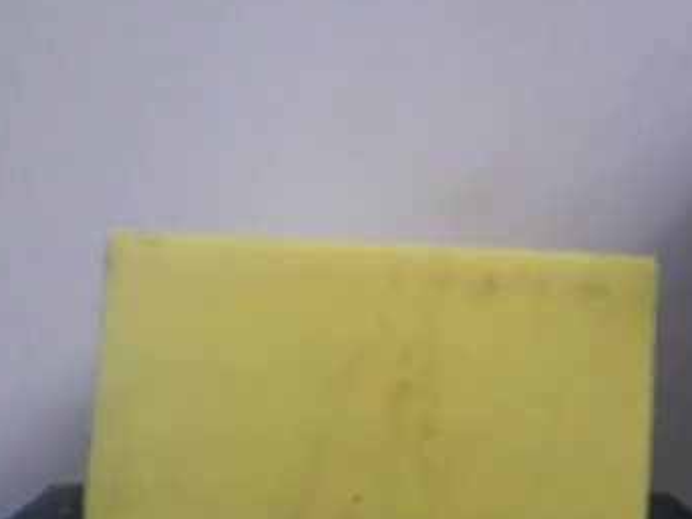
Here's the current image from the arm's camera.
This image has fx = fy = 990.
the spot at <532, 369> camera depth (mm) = 95
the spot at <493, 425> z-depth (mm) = 95
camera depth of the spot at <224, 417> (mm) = 97
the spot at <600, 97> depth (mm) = 164
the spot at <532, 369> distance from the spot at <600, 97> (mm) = 82
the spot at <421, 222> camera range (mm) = 167
